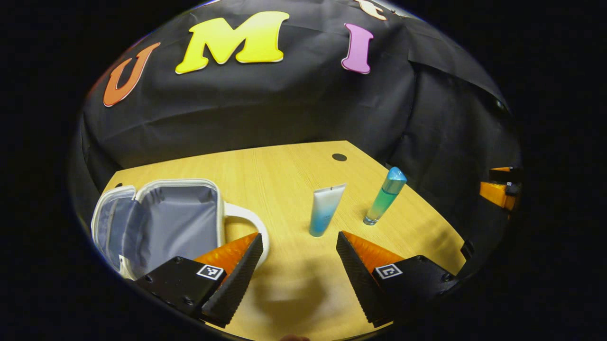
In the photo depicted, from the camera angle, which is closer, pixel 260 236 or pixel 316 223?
pixel 260 236

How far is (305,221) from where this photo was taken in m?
0.27

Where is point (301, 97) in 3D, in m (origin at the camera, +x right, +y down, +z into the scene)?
(-0.003, -0.281, 0.444)

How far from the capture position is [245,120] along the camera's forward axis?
430 millimetres

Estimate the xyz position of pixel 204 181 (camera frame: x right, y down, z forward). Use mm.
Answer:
(-181, 20, 235)

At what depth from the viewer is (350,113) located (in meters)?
0.54

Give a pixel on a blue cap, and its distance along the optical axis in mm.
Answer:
[394, 178], 199 mm

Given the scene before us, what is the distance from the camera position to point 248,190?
327 millimetres

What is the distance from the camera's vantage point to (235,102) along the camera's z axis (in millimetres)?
378

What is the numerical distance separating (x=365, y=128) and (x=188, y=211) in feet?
2.33

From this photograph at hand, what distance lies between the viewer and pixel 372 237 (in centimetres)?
23.7

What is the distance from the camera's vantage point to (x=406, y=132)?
1.997 ft

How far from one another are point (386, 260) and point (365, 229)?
0.639 feet

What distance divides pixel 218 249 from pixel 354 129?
641mm

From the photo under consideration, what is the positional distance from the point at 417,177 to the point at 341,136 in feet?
1.55

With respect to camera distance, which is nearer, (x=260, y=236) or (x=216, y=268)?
(x=216, y=268)

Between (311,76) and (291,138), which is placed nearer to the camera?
(311,76)

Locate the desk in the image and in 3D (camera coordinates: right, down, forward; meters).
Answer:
[284,166], at (-0.051, -0.020, 0.425)

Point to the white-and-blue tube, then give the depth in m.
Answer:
(325, 210), 0.202 m

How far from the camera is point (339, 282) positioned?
0.17m

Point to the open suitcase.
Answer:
(161,222)
